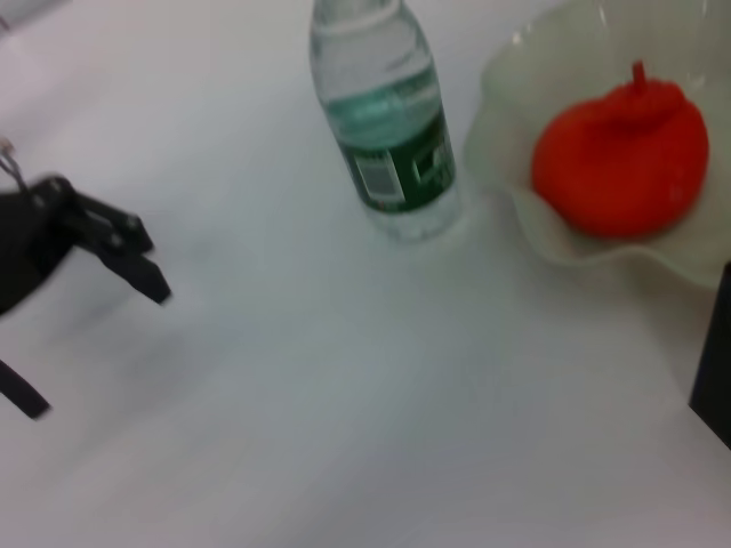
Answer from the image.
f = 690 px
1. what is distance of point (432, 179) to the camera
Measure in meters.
0.366 meters
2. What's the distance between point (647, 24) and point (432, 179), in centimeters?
16.1 centimeters
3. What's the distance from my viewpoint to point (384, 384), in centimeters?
35.6 centimeters
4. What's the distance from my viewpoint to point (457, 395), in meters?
0.342 meters
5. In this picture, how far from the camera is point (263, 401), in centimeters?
36.9 centimeters
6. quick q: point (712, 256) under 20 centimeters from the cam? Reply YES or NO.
NO
